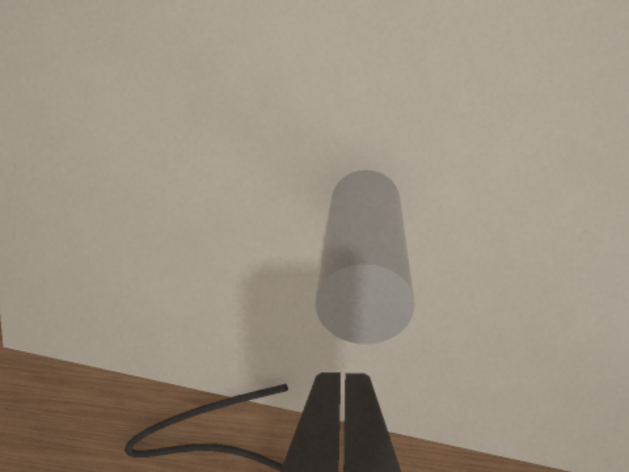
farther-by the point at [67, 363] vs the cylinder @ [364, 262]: 167 mm
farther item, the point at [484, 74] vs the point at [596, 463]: the point at [596, 463]
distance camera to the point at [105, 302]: 306 mm
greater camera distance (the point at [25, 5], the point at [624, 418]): the point at [624, 418]
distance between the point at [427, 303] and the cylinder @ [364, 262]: 128 mm
